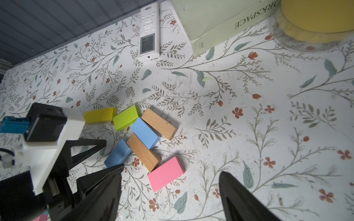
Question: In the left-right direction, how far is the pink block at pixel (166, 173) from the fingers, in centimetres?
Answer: 1.1 centimetres left

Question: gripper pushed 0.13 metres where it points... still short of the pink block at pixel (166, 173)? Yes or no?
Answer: no

